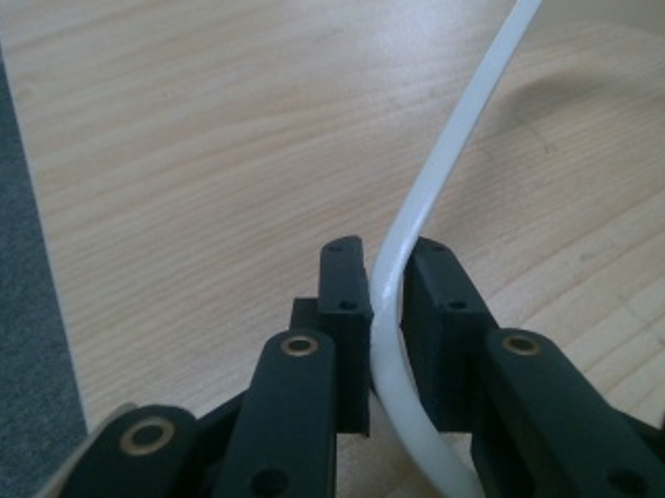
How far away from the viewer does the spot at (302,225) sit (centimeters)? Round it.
Its depth is about 15 centimeters.

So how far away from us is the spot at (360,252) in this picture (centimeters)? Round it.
10 centimeters or so.

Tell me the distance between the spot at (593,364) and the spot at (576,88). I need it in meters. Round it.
That's roughly 0.11 meters.

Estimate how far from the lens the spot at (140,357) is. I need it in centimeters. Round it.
13 centimeters, roughly.

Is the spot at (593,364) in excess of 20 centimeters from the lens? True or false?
false

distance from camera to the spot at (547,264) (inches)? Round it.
Depth: 5 inches.

